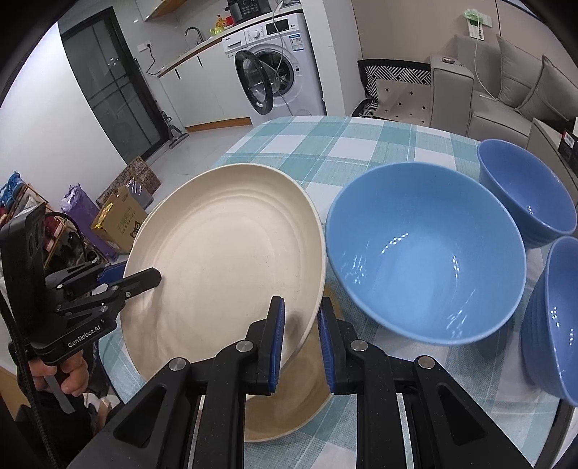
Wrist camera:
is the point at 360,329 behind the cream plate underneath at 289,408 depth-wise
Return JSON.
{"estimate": true}
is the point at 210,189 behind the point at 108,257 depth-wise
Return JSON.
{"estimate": false}
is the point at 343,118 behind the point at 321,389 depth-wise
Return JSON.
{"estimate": true}
